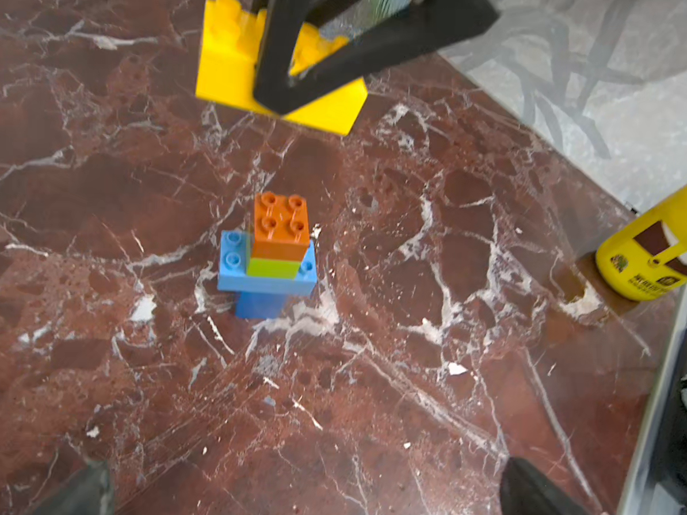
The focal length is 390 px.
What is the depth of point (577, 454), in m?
0.31
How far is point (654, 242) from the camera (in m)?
0.38
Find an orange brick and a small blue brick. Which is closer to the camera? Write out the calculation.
Orange brick: pixel (282, 236), depth ≈ 22.1 cm
Small blue brick: pixel (259, 306), depth ≈ 28.0 cm
Comparison: 22.1 < 28.0
Closer: orange brick
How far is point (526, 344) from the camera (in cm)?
35.4
